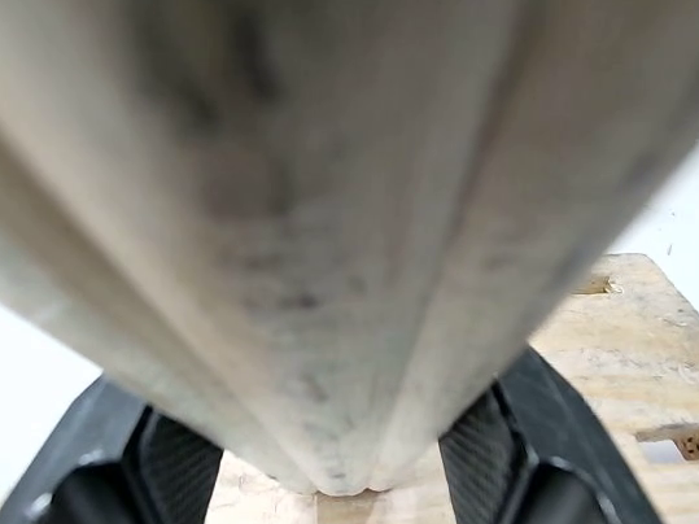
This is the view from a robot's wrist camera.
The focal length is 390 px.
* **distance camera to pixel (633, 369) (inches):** 5
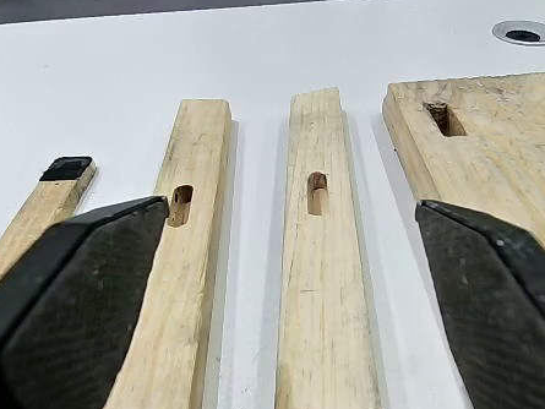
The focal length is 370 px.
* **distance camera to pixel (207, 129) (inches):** 9
